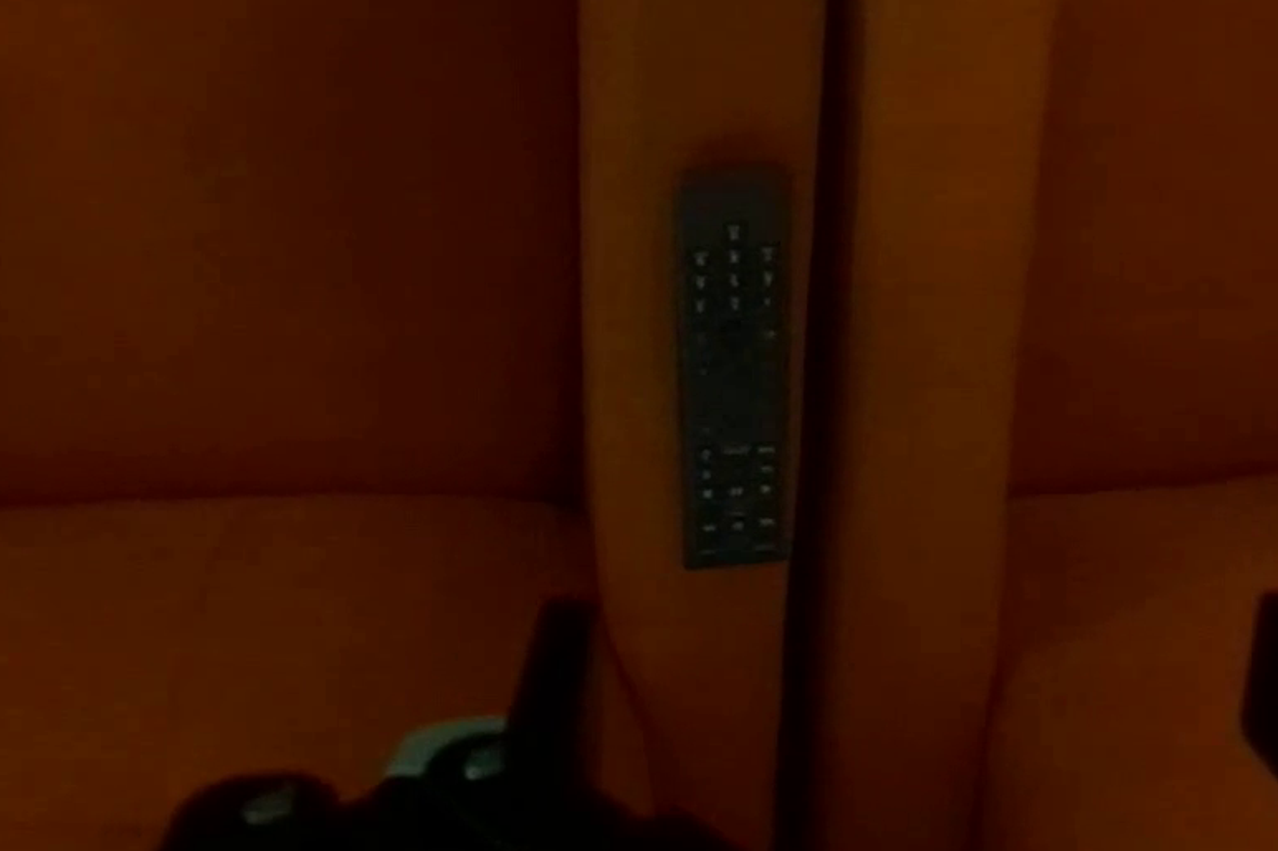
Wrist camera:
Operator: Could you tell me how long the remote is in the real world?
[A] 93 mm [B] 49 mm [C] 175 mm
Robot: C
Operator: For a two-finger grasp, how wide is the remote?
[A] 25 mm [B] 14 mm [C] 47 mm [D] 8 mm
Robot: C
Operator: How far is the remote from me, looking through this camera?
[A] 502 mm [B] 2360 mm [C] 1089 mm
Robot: A
